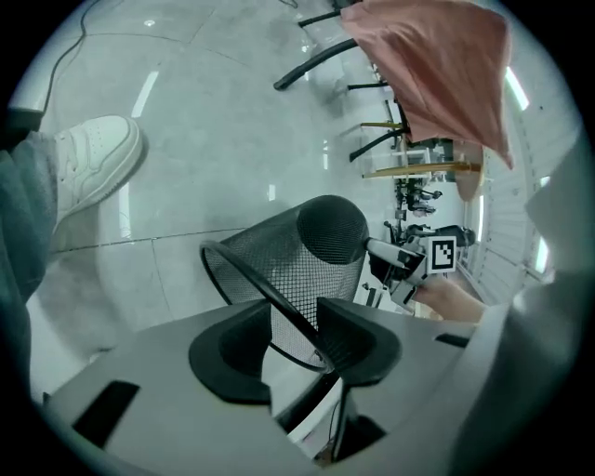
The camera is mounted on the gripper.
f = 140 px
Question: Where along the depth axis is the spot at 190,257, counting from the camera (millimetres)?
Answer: Around 201 millimetres

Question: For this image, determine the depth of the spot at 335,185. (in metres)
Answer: Around 0.540 metres

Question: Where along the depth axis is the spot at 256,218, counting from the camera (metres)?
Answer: Around 0.293 metres

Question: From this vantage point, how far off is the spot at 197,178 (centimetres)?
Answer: Around 19.7 centimetres

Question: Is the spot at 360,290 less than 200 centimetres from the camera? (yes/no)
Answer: Yes

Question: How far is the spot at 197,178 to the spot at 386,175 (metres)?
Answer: Around 0.941 metres

